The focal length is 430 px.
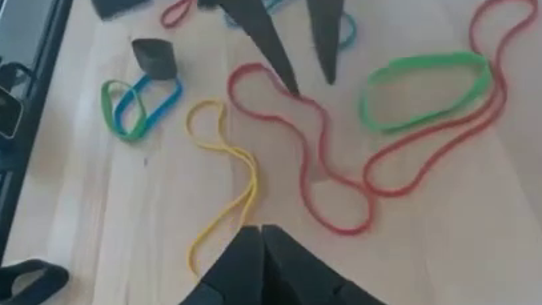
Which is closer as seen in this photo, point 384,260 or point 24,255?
point 384,260

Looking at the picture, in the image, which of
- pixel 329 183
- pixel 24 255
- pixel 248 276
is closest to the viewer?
pixel 248 276

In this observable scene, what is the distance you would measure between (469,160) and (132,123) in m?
0.225

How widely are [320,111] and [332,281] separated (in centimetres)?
19.9

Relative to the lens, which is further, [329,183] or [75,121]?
[75,121]

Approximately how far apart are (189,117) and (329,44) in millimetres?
112

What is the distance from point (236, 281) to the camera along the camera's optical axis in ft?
0.237

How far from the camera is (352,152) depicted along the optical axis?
0.246 meters

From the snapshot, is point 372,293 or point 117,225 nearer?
point 372,293

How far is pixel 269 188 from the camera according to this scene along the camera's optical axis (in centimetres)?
24.9

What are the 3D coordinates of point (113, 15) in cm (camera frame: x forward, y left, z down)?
(20.5, 7.6, -6.7)

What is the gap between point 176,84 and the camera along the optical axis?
0.326 m

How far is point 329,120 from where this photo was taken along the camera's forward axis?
262 millimetres

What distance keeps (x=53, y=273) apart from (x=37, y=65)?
247 mm

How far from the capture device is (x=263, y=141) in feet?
0.886

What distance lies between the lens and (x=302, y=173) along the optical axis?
0.813 feet

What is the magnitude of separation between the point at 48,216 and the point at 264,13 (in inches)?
8.26

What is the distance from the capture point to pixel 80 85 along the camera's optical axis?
14.62 inches

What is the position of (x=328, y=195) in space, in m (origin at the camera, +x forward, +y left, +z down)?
(0.235, -0.030, 0.023)

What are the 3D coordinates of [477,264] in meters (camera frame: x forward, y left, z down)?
(0.195, -0.088, 0.048)

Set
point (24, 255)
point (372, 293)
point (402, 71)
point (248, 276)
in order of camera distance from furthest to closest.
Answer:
point (24, 255) > point (402, 71) > point (372, 293) > point (248, 276)

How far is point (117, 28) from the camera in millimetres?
399

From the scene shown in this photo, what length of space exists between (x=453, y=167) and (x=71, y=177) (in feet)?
0.837
